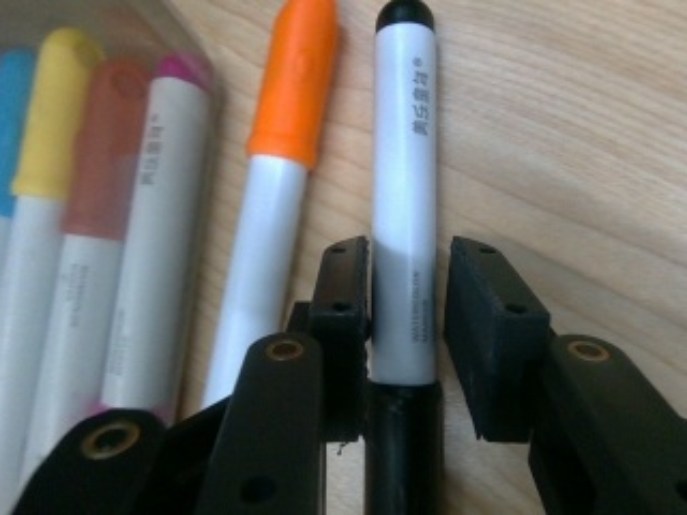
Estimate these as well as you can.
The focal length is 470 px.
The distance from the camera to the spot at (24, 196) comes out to 4.8 in.
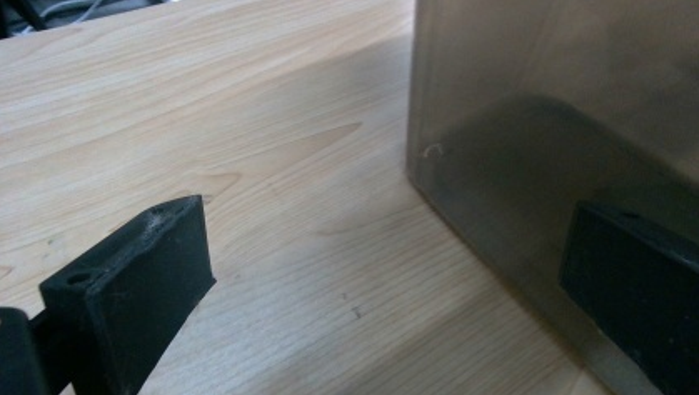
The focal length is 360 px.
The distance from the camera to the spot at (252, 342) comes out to 5.3 in.
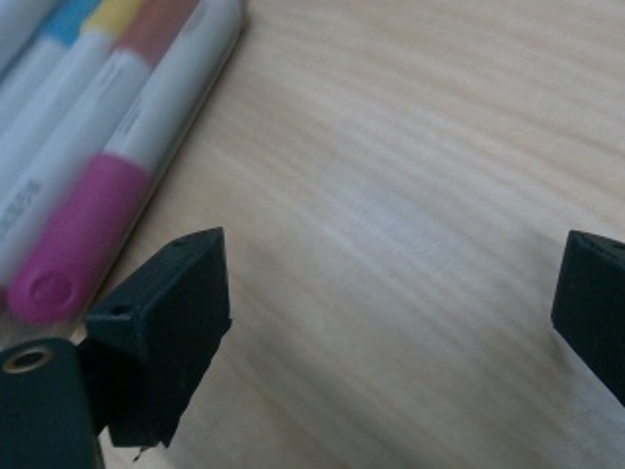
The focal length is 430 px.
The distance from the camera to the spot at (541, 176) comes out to 4.8 in.
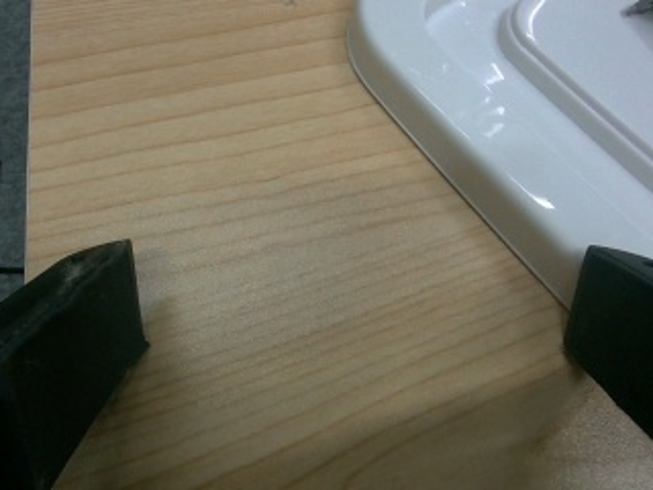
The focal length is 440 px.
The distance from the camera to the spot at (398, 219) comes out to 4.4 in.
